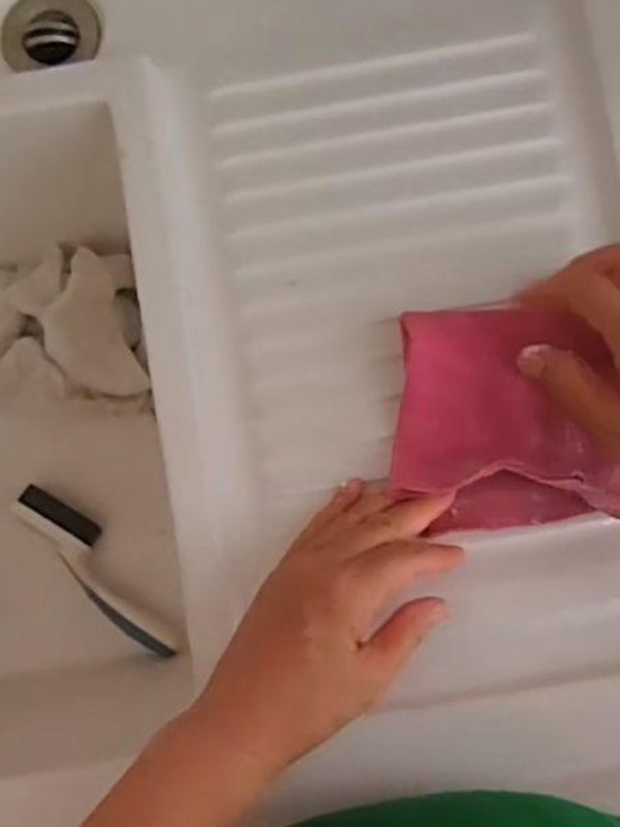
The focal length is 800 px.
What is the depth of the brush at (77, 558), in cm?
61.6
